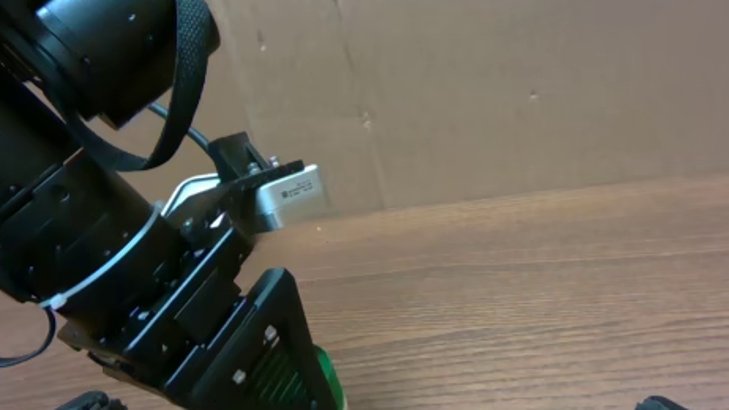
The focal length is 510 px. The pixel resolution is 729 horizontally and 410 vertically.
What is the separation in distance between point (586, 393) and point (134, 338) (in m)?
0.27

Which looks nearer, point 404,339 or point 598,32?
point 404,339

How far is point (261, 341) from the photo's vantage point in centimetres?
20.6

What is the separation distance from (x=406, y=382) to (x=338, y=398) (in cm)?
12.0

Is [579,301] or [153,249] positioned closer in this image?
[153,249]

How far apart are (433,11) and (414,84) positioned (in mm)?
79

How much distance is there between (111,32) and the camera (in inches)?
7.37

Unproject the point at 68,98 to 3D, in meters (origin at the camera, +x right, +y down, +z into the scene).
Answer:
(-0.107, -0.038, 0.191)

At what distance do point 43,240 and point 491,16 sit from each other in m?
0.48

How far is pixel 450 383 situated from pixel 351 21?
15.91 inches

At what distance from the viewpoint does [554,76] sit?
0.55 m

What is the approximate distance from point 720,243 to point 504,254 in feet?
0.61

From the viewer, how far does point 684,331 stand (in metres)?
0.34

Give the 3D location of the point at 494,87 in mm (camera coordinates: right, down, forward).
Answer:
(144, -129, 566)

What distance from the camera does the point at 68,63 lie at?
0.595 feet

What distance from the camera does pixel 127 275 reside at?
19.7 cm

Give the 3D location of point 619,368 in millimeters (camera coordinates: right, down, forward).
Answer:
(169, 108, 324)

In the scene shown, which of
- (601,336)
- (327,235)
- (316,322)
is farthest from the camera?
(327,235)

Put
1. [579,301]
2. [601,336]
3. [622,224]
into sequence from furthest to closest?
[622,224] > [579,301] > [601,336]

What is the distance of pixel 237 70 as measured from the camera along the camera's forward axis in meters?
0.63

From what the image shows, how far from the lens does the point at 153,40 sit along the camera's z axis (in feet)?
0.65

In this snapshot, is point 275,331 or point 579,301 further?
point 579,301

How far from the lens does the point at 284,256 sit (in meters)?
0.60
